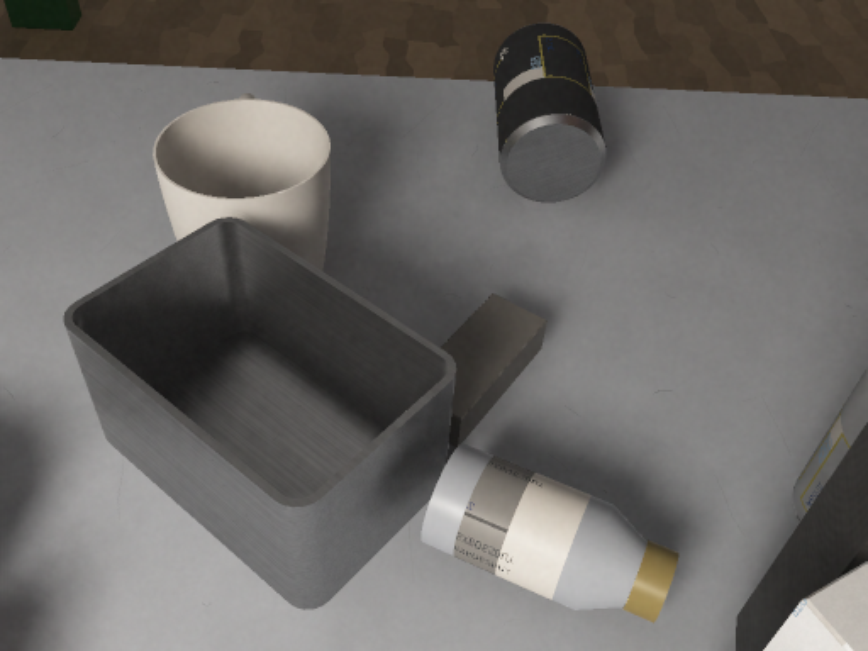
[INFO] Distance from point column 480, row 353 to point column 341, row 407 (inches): 2.9 inches
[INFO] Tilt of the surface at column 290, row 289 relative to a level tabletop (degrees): 90 deg
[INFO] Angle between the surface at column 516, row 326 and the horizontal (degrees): 0 deg
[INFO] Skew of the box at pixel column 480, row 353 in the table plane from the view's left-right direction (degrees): 55 deg
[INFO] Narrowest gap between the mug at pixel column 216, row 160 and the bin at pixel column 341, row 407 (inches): 0.3 inches
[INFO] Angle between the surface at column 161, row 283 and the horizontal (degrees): 90 deg
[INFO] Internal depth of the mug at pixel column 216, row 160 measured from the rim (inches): 3.1 inches
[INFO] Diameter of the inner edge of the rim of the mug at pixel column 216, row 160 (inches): 3.4 inches
